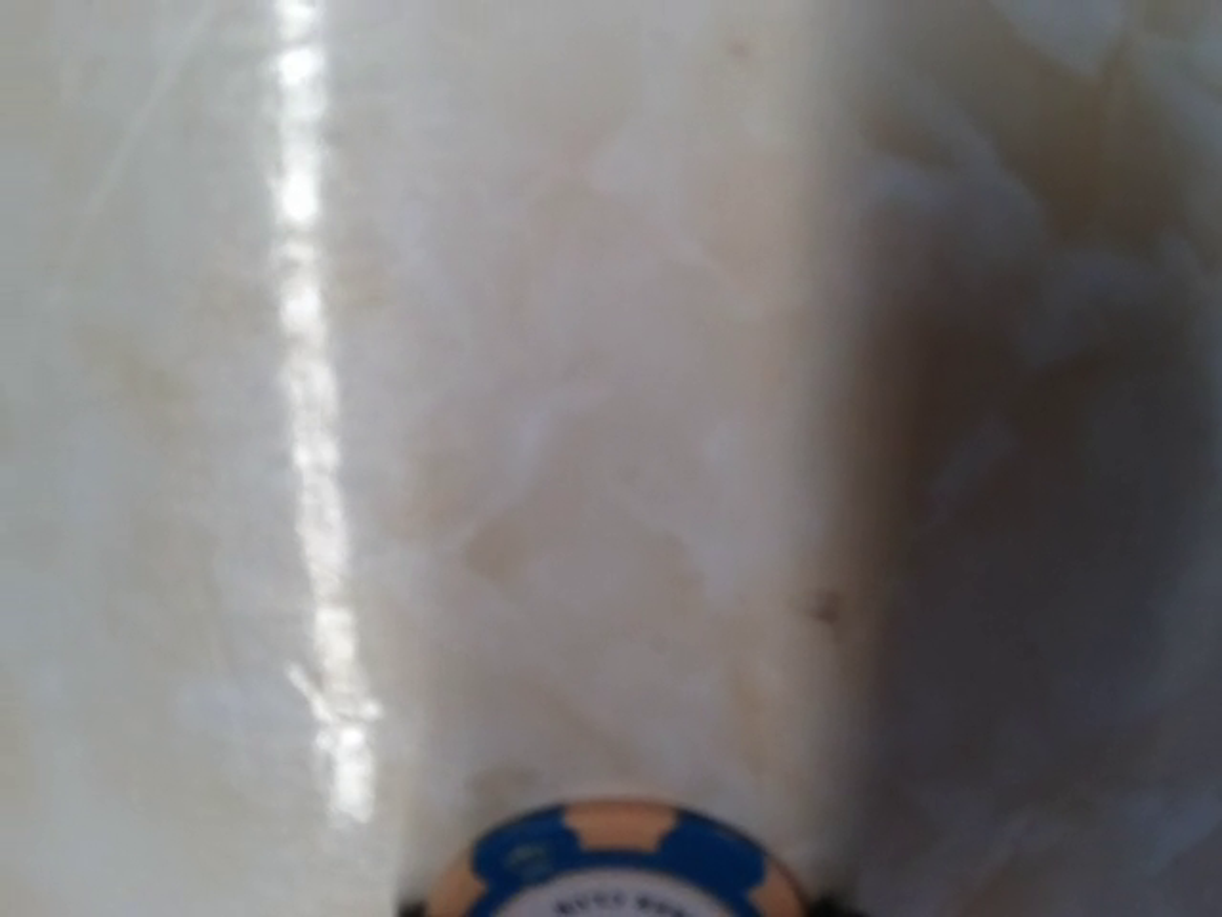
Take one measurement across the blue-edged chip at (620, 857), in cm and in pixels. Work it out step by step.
True size ≈ 3.1 cm
Endpoints: (459, 857), (774, 857)
Apparent size = 774 - 459 = 315 px
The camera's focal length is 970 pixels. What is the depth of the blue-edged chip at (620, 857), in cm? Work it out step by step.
Distance from the camera = focal length · true size / apparent size = 970 · 3.1 / 315 = 9.5 cm
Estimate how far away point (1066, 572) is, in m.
0.081
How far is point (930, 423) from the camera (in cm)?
7.8
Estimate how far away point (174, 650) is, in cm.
8.7
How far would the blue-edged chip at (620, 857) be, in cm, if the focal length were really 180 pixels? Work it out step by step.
Distance from the camera = focal length · true size / apparent size = 180 · 3.1 / 315 = 1.8 cm
